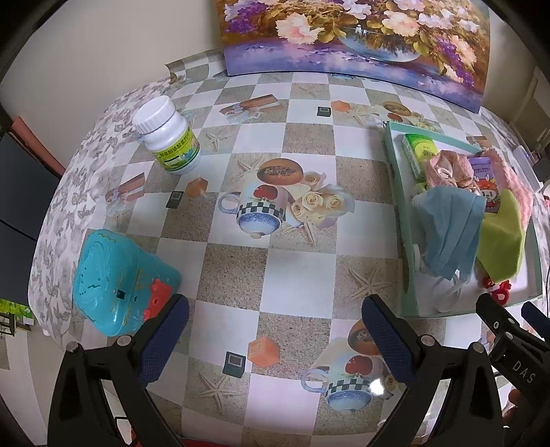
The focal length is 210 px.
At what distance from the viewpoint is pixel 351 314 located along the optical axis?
0.569 ft

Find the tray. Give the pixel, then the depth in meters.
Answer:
(399, 193), 0.192 meters

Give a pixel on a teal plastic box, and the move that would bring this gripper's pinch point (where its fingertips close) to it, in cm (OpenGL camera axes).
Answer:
[117,285], offset (-11.4, -0.2, 1.1)

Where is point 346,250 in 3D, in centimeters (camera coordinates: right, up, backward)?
(7.0, -1.4, -19.5)

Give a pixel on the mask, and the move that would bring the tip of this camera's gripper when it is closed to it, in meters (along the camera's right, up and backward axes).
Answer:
(450,224), offset (0.147, 0.045, 0.000)

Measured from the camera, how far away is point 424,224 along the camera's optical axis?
0.537ft

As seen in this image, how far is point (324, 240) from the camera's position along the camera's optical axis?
20.2cm

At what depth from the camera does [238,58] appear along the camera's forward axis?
30.9 cm

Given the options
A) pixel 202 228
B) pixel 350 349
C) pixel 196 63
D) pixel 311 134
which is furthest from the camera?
pixel 196 63

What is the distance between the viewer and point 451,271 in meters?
0.129

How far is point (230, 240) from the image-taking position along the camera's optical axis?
214mm

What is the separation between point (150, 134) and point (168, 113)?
0.030 m

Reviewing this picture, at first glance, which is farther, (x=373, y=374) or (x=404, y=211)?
(x=404, y=211)

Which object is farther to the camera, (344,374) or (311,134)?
(311,134)

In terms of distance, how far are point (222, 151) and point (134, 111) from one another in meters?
0.348

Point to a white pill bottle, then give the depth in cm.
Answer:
[168,138], 19.5 cm

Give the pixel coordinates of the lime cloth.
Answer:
(502, 237)

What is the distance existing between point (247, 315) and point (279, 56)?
1.437 feet

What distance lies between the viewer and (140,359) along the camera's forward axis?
56 millimetres

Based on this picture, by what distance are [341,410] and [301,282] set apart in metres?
0.135

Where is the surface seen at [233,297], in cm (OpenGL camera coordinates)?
(-3.8, -5.9, -19.2)

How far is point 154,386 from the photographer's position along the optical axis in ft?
0.531
